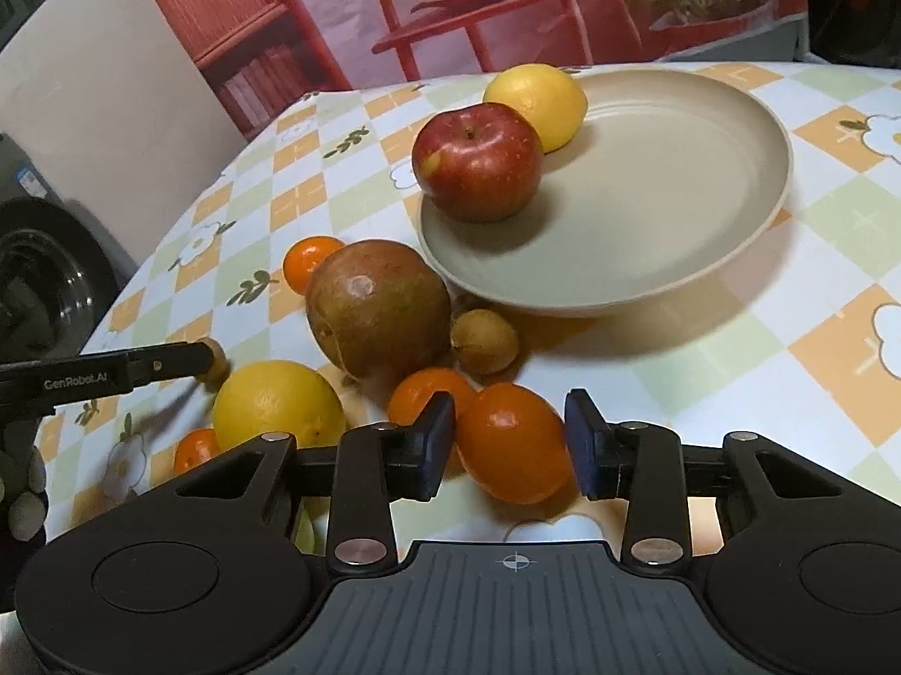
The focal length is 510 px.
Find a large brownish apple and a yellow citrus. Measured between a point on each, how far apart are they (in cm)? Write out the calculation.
Large brownish apple: at (378, 310), depth: about 19.6 cm
Yellow citrus: at (276, 405), depth: about 18.0 cm
Offset across the image: about 5.4 cm
Depth offset = 19.6 - 18.0 = 1.6 cm
Straight-line distance = sqrt(offset across the image^2 + depth offset^2) = sqrt(5.4^2 + 1.6^2) = 5.6 cm
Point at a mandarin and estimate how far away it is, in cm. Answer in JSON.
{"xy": [514, 445], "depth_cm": 13.8}
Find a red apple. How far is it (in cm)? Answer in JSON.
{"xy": [477, 162], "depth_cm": 23.5}
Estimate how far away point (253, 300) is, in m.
0.322
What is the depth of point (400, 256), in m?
0.210
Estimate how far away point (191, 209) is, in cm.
49.2
